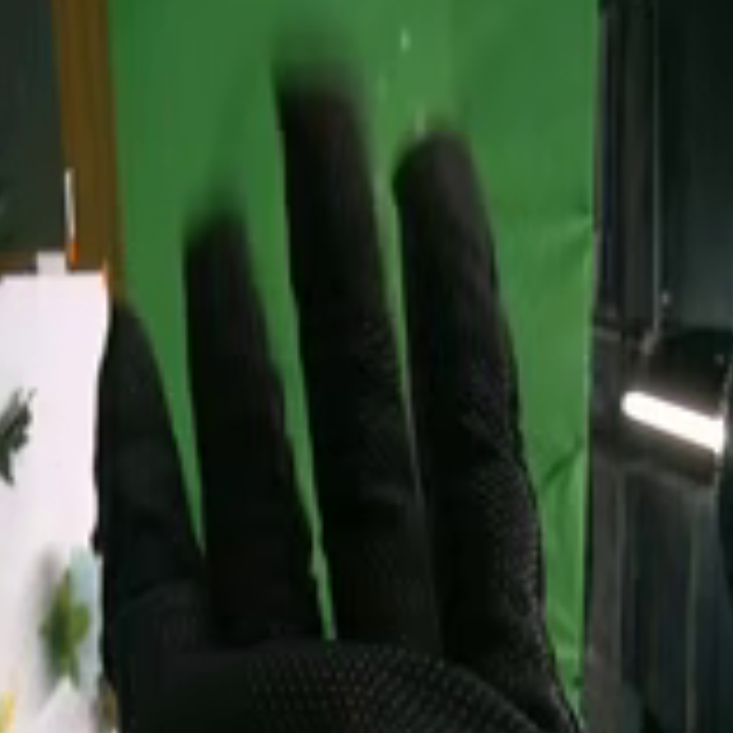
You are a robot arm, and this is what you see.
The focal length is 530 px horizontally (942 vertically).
Operator: Compute the depth of pixel (133,128) in camera coordinates. Tell me briefly.
Robot: 1.297 meters, roughly.
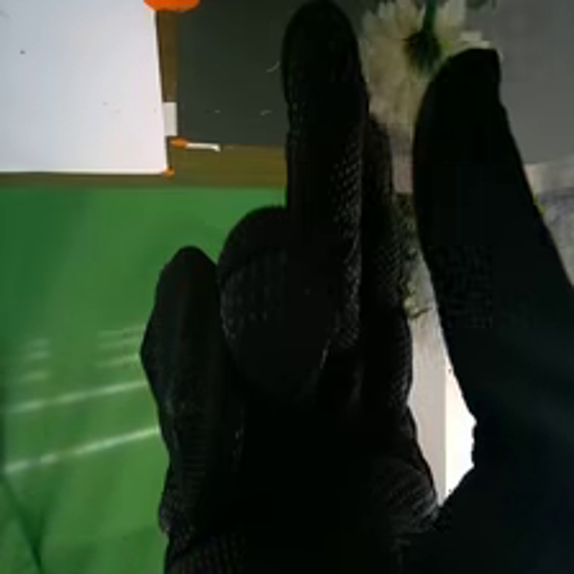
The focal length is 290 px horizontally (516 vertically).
Operator: Compute the depth of pixel (34,37) in camera coordinates. Tell me briefly.
Robot: 0.113 meters, roughly.
